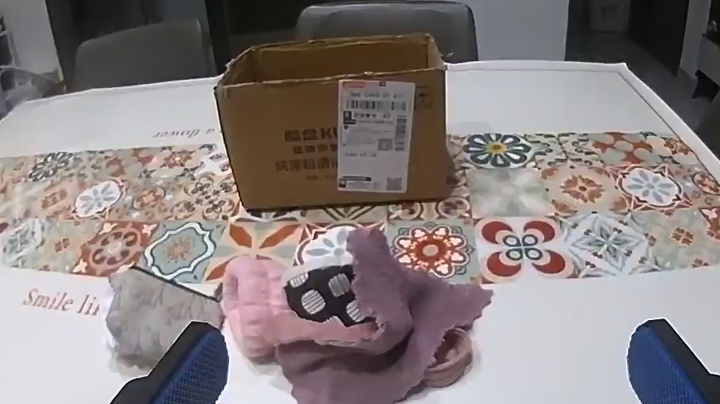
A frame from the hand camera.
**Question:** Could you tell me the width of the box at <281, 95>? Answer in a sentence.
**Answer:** I'd estimate 22.6cm.

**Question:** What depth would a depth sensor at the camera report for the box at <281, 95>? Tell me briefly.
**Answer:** Around 45.1cm.

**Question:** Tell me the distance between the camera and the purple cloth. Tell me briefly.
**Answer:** Roughly 32.3cm.

